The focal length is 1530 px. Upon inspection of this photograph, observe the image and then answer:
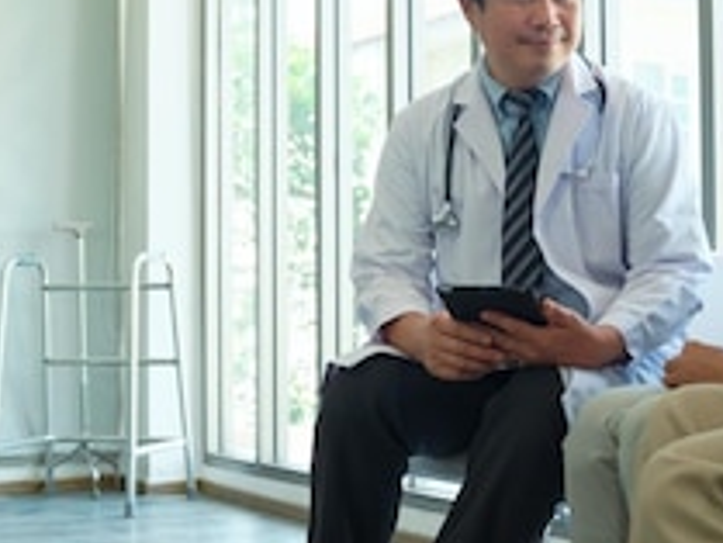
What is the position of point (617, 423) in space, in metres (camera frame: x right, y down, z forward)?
(0.30, 0.18, 1.81)

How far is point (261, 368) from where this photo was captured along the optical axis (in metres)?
5.35

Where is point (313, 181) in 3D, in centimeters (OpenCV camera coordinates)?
(-16, -30, 513)

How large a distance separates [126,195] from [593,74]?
144 inches

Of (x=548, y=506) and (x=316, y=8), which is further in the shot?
(x=316, y=8)

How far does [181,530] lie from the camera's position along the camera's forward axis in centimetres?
452

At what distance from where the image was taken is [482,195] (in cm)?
232

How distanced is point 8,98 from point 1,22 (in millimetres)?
281

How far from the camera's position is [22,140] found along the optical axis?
18.6 ft

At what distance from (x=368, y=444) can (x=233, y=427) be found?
11.3ft

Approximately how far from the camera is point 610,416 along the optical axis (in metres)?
1.83

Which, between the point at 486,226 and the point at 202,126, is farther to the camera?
the point at 202,126

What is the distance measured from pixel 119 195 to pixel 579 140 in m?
3.75

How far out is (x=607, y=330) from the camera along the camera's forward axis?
208cm

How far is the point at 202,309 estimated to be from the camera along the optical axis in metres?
5.73

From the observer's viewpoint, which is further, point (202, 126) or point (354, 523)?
point (202, 126)

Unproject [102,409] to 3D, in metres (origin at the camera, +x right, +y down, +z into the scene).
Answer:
(-0.97, 0.52, 5.72)

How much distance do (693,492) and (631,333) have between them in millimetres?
714

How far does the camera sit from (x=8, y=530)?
4519mm

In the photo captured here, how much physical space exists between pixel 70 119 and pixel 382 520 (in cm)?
382

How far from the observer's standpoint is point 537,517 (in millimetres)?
2058
